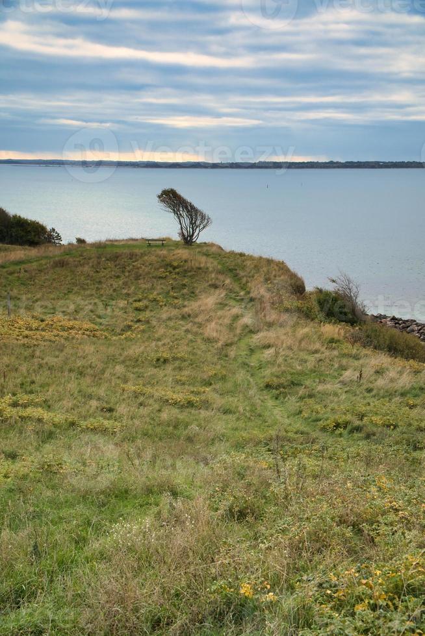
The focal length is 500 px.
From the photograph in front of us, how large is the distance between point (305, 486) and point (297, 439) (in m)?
5.49

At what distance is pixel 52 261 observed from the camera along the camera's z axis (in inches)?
1412

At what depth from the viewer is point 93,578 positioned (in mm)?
4551

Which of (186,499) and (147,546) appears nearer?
(147,546)

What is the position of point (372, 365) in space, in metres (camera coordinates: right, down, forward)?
(5.88, 1.74, 18.50)

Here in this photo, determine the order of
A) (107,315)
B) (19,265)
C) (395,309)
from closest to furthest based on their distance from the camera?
(107,315) → (19,265) → (395,309)

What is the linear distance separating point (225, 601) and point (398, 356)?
20.8m

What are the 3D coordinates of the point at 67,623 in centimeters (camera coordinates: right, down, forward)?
(-121, 254, 417)

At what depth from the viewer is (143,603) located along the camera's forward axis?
4.16 metres

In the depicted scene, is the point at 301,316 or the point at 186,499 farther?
the point at 301,316

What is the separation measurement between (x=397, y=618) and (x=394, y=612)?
83mm

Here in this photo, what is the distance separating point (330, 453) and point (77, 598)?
22.8 feet

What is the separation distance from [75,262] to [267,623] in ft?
112

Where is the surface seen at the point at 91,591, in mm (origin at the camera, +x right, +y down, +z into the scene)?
(-1052, 2391, 4383)

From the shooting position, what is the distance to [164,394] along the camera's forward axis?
15117 millimetres

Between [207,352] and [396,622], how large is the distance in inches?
692

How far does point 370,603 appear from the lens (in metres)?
3.99

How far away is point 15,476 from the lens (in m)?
7.62

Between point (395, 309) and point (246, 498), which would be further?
point (395, 309)

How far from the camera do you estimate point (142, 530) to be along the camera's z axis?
5.39 meters

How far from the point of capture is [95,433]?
11.2 m

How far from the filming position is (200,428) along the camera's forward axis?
490 inches

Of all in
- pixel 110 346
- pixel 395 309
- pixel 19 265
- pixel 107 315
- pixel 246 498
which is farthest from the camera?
pixel 395 309
